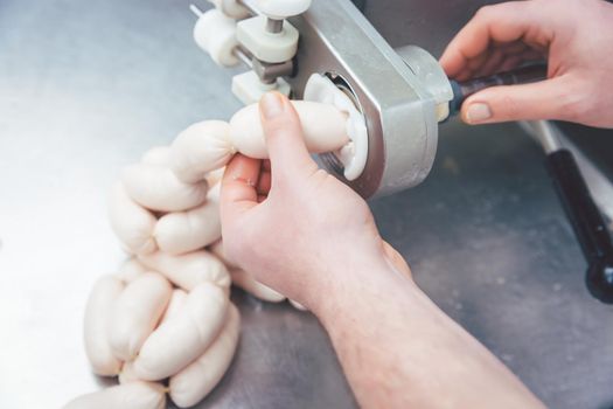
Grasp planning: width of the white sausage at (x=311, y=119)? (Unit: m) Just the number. 0.038
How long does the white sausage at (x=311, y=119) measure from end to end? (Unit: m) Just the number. 0.084
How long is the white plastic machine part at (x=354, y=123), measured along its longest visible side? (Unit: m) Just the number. 0.078
